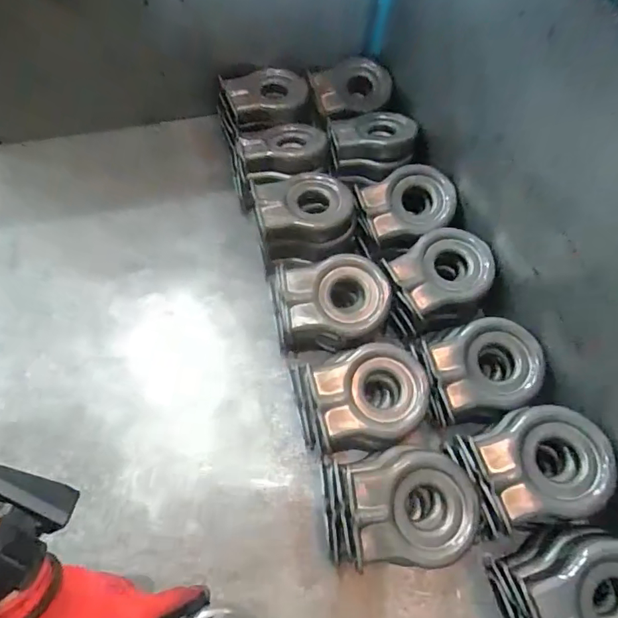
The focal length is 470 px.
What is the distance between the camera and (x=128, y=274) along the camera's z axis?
59.6 cm

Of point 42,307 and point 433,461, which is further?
point 42,307

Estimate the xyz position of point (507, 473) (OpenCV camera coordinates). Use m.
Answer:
(0.178, 0.148, 0.417)

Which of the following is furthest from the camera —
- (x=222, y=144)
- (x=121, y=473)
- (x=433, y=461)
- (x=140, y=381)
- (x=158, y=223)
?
(x=222, y=144)

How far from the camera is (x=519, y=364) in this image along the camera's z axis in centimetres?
48.8

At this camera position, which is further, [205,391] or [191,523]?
[205,391]

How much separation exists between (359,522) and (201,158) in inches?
21.07

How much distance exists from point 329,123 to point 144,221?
0.934ft

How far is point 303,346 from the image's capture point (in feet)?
1.836

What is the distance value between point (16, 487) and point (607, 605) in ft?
1.596

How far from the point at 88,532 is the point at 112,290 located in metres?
0.277

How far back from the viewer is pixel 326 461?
49.2cm

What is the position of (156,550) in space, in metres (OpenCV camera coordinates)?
(-0.147, 0.234, 0.451)

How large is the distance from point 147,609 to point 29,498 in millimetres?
119

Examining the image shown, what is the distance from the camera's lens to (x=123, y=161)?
67.7 cm

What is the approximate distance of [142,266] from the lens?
604mm

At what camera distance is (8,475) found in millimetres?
322

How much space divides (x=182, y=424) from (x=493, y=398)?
337mm

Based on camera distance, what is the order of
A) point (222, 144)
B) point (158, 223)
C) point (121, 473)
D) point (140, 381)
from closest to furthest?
point (121, 473)
point (140, 381)
point (158, 223)
point (222, 144)

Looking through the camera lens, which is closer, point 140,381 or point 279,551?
point 279,551

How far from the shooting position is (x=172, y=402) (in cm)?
53.3

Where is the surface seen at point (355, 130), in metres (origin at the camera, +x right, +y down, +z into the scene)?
(0.063, -0.245, 0.641)

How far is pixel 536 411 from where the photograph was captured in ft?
1.440
